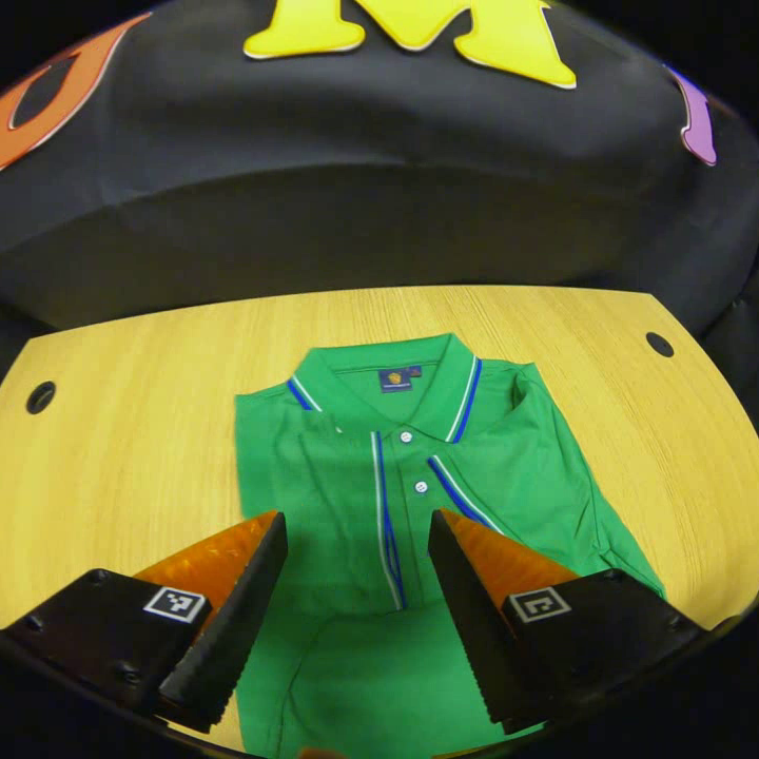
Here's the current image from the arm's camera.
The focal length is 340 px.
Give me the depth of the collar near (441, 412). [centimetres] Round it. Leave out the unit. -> 27
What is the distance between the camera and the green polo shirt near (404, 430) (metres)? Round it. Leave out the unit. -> 0.26
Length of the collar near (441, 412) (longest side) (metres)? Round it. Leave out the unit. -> 0.16
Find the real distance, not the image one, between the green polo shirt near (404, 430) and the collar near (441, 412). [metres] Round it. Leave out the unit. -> 0.04
